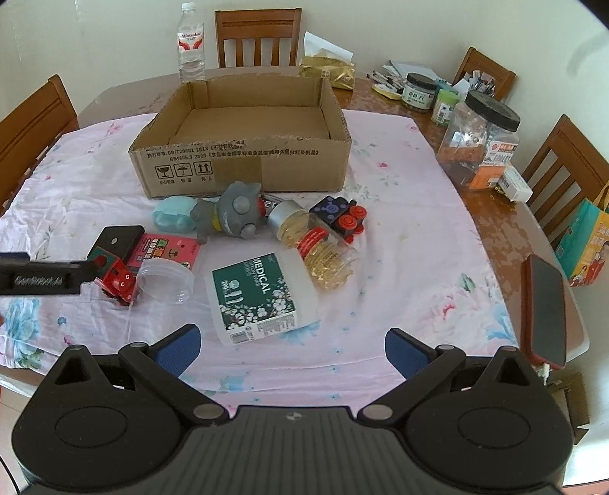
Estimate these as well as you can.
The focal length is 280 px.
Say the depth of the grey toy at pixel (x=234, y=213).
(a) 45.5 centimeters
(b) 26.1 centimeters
(b)
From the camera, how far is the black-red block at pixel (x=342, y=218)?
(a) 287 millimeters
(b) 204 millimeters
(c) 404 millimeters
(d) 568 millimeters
(a)
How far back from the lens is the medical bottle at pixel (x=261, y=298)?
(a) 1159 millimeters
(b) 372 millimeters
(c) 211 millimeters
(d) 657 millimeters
(c)
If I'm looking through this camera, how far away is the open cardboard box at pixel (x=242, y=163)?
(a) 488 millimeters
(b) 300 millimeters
(b)
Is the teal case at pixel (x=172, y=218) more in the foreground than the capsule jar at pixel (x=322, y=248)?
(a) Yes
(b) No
(b)
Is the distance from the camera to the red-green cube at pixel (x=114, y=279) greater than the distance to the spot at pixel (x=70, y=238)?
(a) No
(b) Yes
(a)
